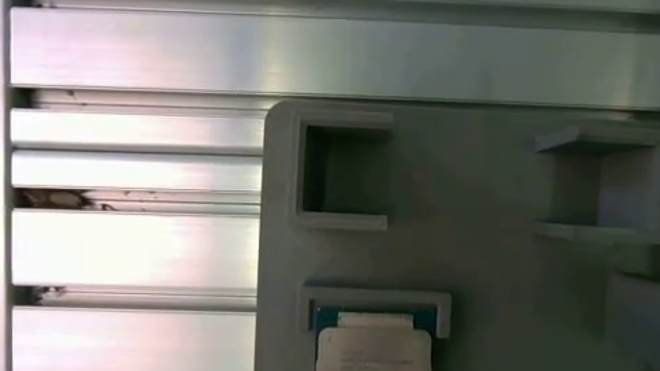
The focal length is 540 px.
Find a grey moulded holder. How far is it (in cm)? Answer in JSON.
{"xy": [343, 147], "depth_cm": 21.3}
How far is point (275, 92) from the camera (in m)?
0.22
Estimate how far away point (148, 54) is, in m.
0.21
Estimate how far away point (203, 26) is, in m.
0.21
